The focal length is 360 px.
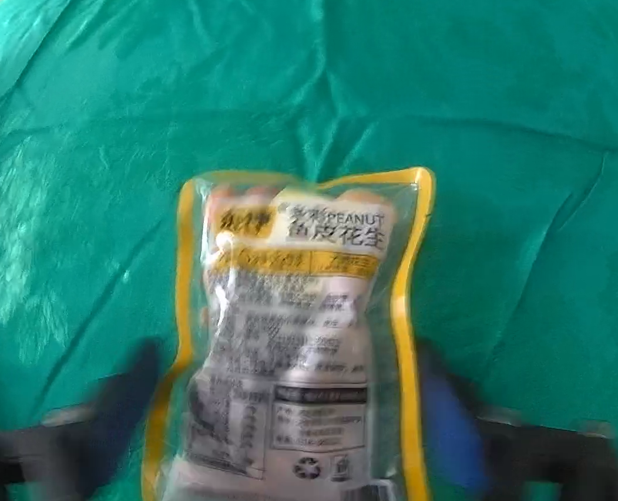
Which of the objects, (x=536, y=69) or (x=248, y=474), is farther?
(x=536, y=69)

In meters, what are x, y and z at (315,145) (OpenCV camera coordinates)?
(0.003, -0.045, 0.153)

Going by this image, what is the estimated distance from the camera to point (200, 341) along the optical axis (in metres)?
0.111

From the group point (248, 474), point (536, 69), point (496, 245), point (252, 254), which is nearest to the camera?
point (248, 474)

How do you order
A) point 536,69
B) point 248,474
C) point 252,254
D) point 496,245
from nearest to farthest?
point 248,474 → point 252,254 → point 496,245 → point 536,69

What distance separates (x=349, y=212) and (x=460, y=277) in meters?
0.051

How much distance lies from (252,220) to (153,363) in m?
0.056

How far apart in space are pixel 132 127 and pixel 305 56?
0.099 m

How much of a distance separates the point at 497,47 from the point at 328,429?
0.219 meters

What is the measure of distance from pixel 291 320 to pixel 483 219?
8.9 cm

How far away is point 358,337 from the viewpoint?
103mm

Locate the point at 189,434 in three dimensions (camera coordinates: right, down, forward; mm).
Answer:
(-35, 56, 96)

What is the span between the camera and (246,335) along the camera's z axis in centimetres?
10.1

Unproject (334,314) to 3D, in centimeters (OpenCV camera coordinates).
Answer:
(0.7, 1.8, 10.3)

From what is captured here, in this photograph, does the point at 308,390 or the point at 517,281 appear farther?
the point at 517,281

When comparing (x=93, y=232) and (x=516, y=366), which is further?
(x=93, y=232)

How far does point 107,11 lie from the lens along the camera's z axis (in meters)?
0.216

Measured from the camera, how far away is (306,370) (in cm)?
9.8

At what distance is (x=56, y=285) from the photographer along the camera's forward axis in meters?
0.137

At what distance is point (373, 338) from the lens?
10.5 cm

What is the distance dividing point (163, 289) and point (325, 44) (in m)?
0.151

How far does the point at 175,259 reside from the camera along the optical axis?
13.8cm

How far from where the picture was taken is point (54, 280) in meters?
0.138
